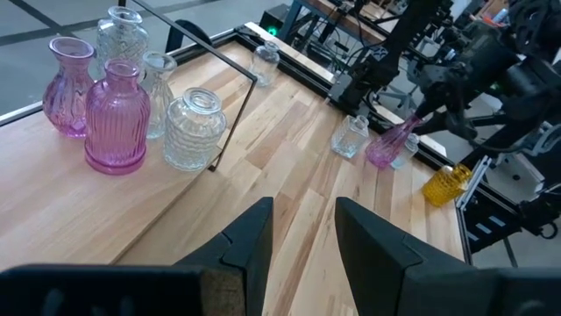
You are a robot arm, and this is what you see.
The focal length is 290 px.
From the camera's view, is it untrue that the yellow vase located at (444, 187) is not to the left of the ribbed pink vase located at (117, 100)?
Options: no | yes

no

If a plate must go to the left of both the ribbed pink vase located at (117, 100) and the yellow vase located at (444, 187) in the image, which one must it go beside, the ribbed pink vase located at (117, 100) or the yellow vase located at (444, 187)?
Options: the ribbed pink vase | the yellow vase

the ribbed pink vase

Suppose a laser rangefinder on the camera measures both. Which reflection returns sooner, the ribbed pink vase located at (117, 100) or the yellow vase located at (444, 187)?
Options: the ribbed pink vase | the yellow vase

the ribbed pink vase

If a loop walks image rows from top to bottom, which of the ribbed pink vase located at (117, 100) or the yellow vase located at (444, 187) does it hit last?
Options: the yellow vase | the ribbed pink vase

the yellow vase

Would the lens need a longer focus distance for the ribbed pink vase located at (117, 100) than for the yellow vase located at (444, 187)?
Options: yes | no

no

